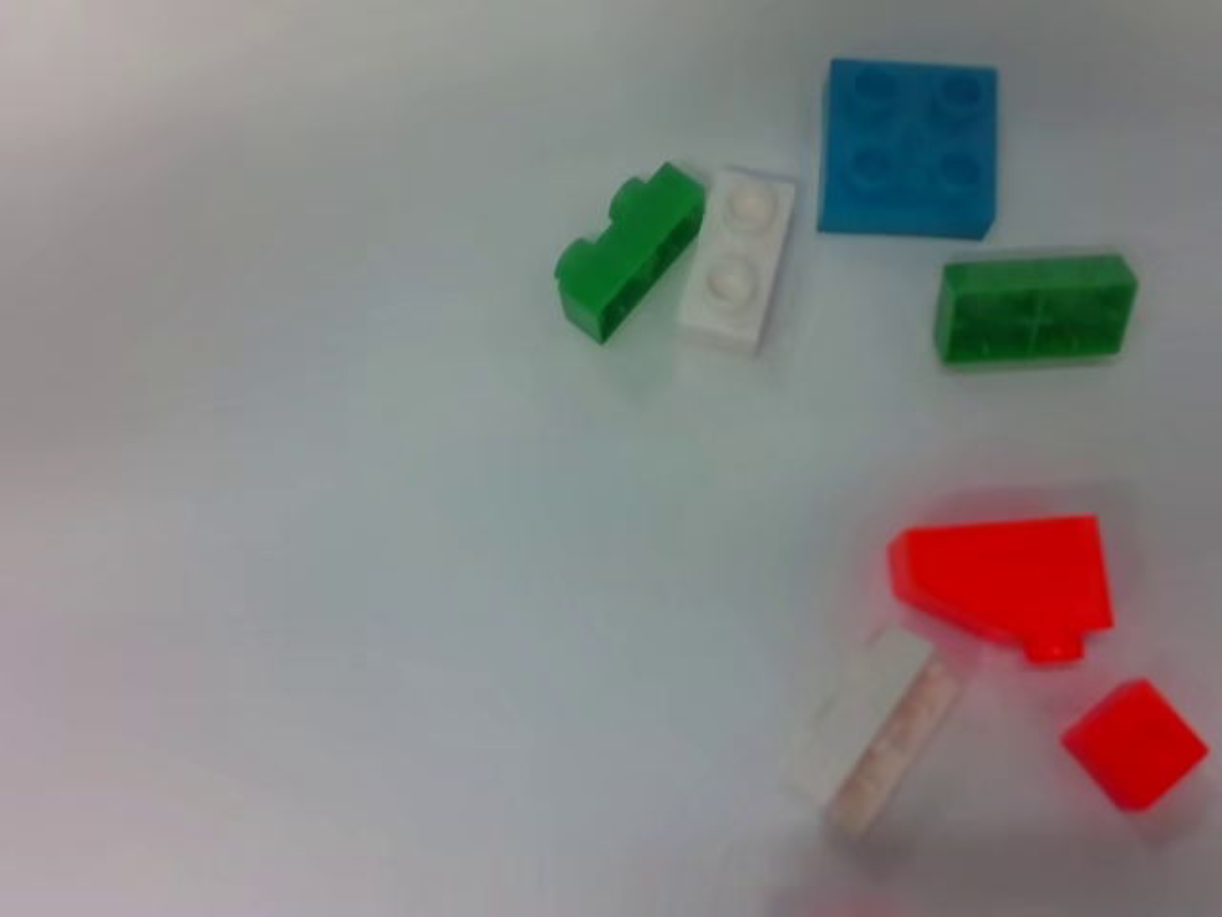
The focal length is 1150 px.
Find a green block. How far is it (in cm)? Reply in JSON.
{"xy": [1032, 308], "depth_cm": 20.6}
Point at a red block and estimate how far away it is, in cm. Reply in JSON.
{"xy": [1005, 579], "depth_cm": 19.4}
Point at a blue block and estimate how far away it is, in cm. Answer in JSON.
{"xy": [909, 146], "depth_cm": 21.8}
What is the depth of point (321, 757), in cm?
20.3
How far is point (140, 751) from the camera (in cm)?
20.5
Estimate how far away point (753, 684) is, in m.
0.203
